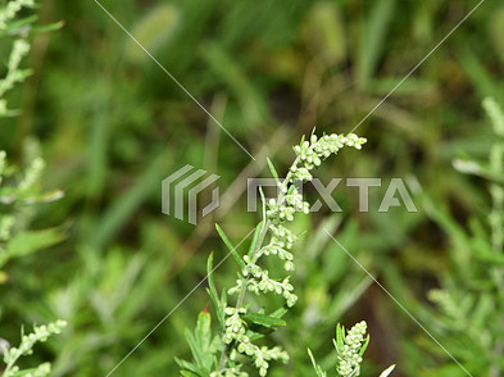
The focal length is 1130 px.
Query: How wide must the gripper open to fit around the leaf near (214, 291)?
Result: 0.4 cm
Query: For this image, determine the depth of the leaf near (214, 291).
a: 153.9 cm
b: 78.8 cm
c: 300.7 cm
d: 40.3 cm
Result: d: 40.3 cm
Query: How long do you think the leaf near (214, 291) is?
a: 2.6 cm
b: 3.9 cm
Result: a: 2.6 cm
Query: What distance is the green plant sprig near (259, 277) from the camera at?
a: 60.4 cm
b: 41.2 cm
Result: b: 41.2 cm
